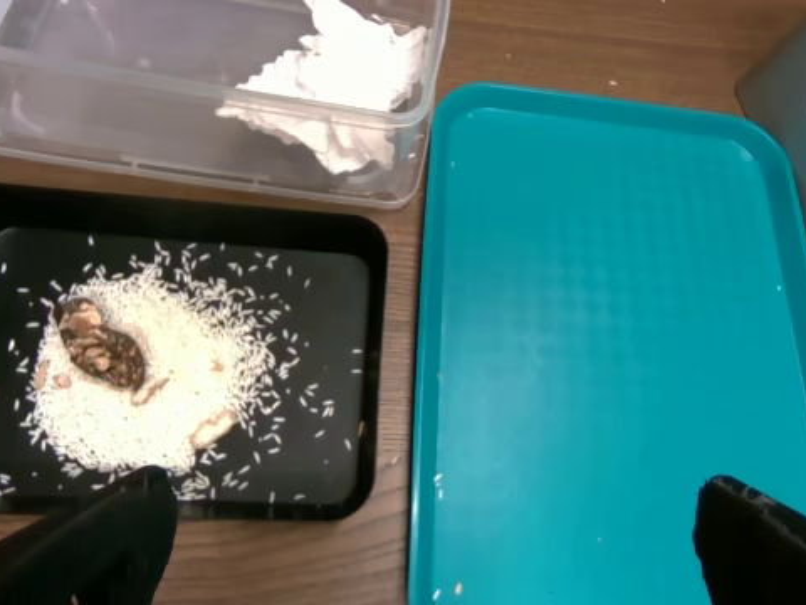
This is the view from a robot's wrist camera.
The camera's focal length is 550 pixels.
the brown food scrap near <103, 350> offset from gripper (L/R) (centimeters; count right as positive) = -19.2
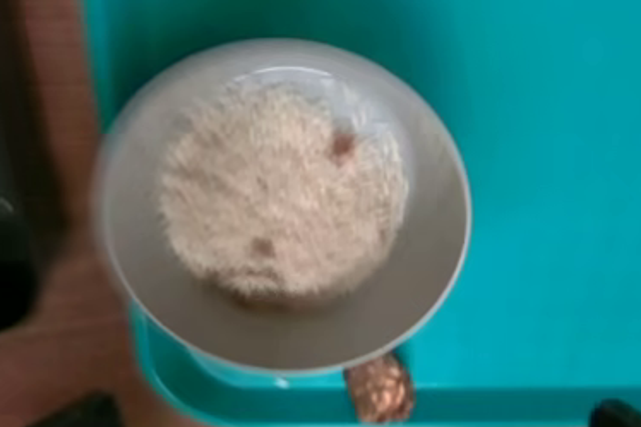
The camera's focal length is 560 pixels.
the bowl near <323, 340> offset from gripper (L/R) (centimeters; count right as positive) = -1.2
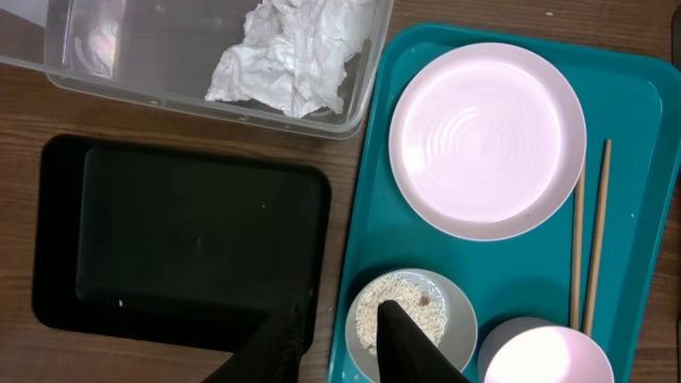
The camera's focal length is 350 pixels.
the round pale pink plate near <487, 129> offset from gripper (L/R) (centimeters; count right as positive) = 14.4
